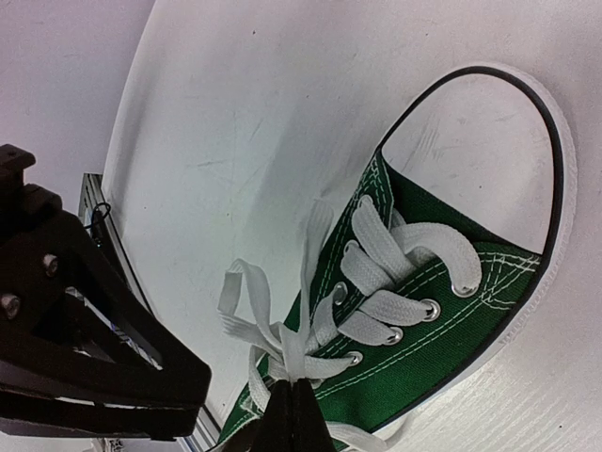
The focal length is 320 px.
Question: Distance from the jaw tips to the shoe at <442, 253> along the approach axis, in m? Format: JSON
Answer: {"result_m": 0.019}

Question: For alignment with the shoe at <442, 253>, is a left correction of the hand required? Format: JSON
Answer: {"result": false}

